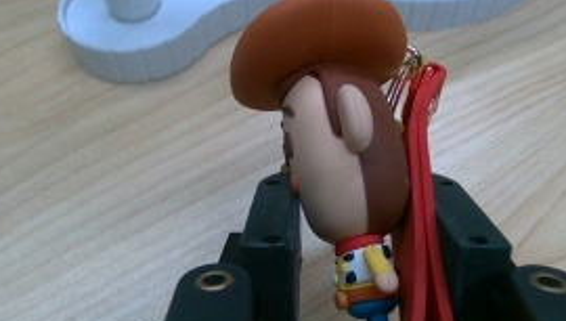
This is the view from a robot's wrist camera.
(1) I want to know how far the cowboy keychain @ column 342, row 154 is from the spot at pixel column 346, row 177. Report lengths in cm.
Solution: 0.5 centimetres
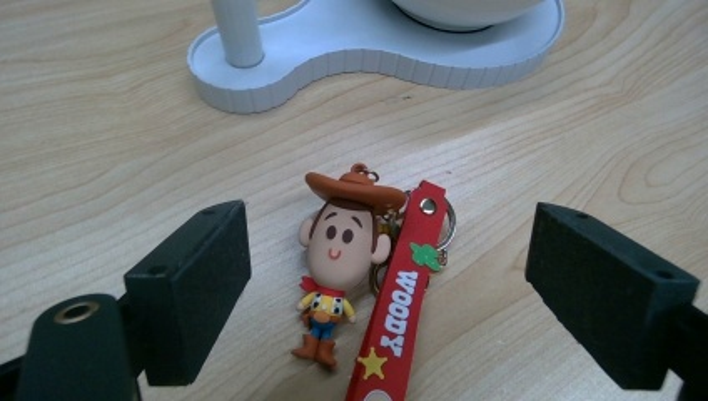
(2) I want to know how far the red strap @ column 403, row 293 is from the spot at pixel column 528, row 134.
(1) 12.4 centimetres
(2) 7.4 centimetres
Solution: (1)
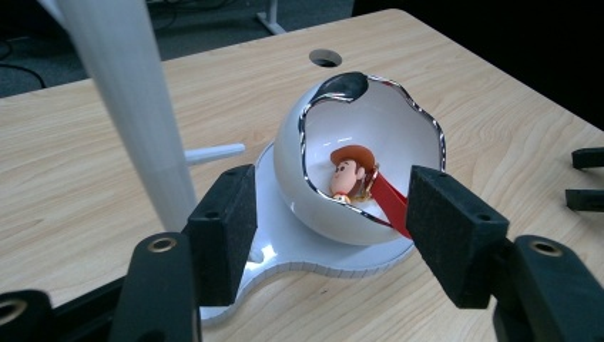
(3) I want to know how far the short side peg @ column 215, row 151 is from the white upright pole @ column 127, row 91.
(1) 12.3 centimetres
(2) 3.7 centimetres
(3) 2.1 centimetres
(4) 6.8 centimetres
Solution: (4)
